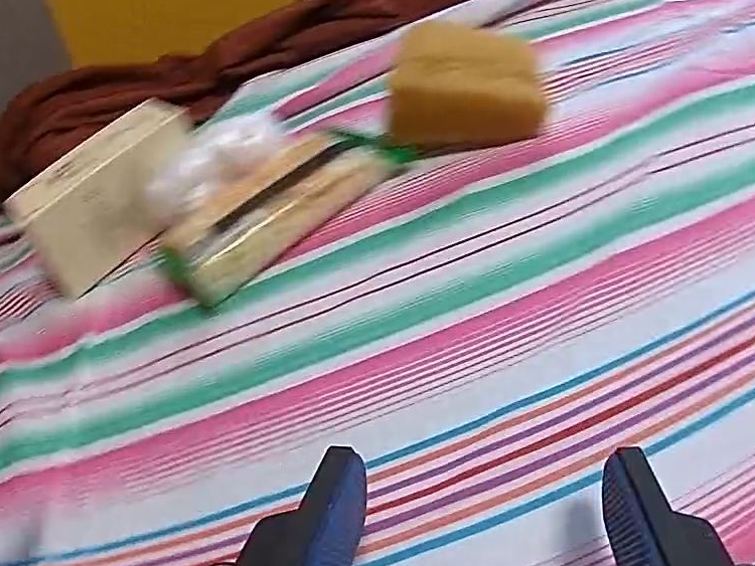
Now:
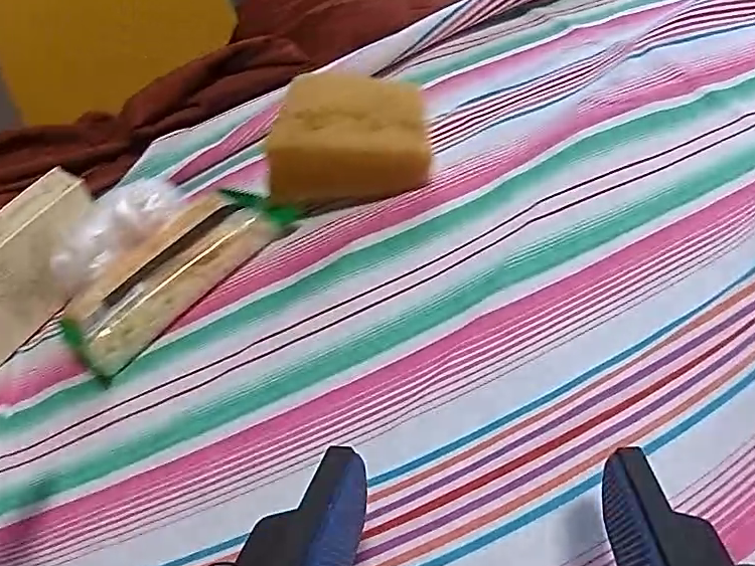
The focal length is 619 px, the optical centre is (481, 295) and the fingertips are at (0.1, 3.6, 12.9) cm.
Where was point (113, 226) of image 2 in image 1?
[213, 159]
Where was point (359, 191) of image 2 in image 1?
[474, 137]
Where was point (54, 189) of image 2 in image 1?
[152, 118]
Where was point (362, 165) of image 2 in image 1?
[481, 110]
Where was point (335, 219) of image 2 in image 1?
[453, 161]
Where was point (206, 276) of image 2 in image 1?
[322, 208]
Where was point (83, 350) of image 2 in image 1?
[185, 277]
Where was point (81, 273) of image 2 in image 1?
[176, 205]
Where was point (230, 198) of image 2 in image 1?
[338, 137]
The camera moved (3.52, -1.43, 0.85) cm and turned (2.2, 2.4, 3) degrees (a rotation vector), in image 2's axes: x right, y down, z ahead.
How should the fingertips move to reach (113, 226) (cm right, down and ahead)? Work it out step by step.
In image 1: (213, 159)
Lens distortion: too large to triangulate
Estimated depth ≈ 24.8 cm
Right of the camera ≈ -17.0 cm
Down from the camera ≈ -3.2 cm
From the fingertips = (right, down, depth) − fingertips = (-17.0, -3.2, 24.8) − (0.1, 3.6, 12.9) = (-17.1, -6.8, 11.9) cm
Would closing now pinch that exact spot? no
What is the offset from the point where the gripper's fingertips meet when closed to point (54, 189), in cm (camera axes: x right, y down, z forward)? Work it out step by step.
In image 1: (152, 118)
Lens distortion: too large to triangulate
Estimated depth ≈ 25.5 cm
Right of the camera ≈ -21.5 cm
Down from the camera ≈ -5.4 cm
From the fingertips = (right, down, depth) − fingertips = (-21.5, -5.4, 25.5) − (0.1, 3.6, 12.9) = (-21.6, -9.0, 12.6) cm
Would closing now pinch that exact spot? no
